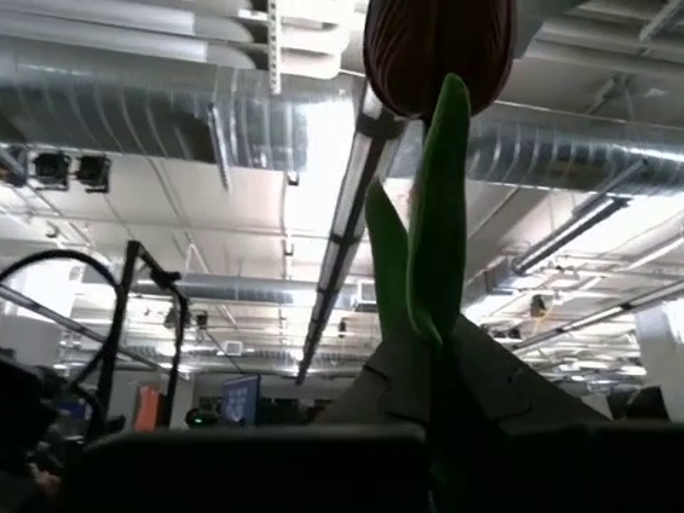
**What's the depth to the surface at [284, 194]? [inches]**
143.1

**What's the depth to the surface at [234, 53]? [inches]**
81.7

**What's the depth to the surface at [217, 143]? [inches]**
100.7

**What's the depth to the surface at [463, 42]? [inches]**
4.3

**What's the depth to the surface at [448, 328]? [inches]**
3.5

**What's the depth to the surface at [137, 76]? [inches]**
90.3

